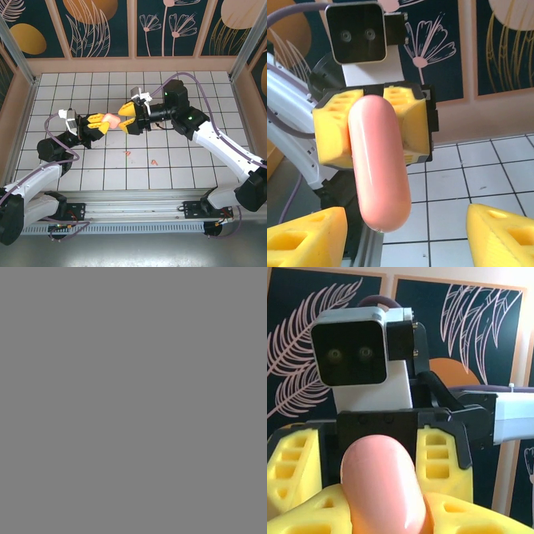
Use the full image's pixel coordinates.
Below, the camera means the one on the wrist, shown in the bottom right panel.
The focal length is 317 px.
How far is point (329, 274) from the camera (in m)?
0.839
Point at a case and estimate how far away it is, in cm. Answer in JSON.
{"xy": [384, 507], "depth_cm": 7.3}
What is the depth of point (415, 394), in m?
0.304
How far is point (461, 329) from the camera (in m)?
0.791
